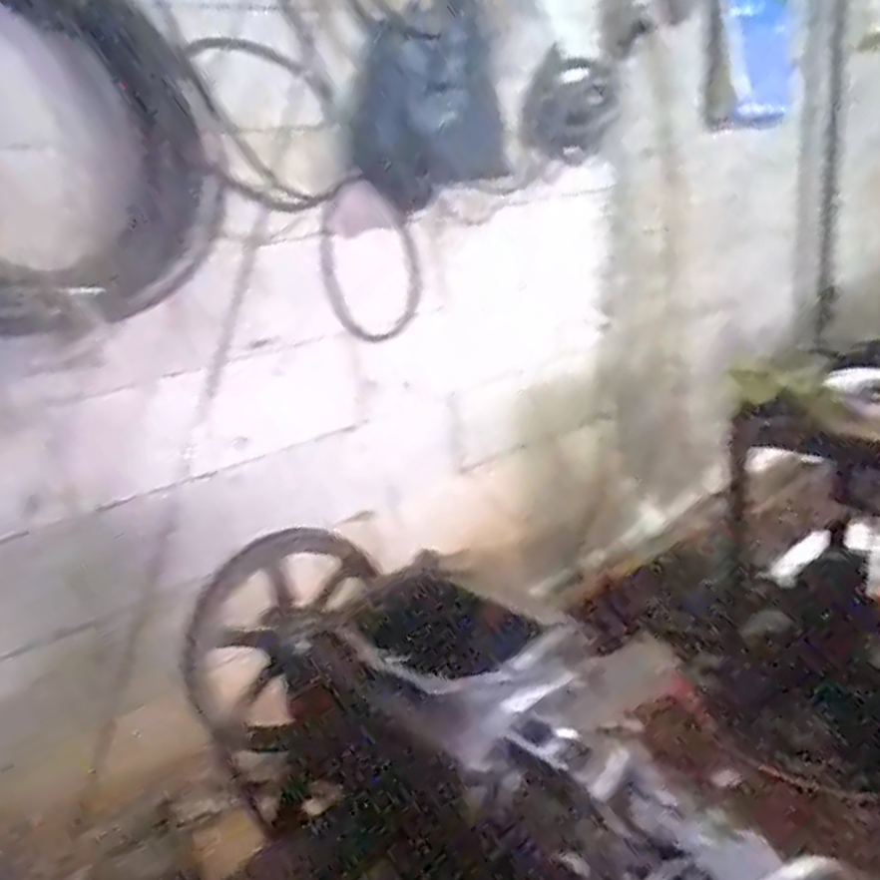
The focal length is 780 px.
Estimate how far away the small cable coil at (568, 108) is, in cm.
177.5
